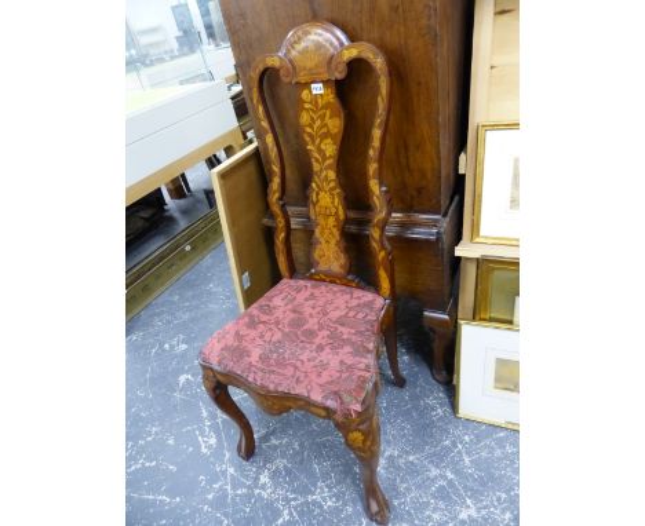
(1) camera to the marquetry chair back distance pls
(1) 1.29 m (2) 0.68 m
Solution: (1) 1.29 m
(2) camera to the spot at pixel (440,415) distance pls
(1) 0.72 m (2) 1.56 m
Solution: (2) 1.56 m
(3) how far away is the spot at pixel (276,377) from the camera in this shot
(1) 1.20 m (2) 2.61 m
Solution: (1) 1.20 m
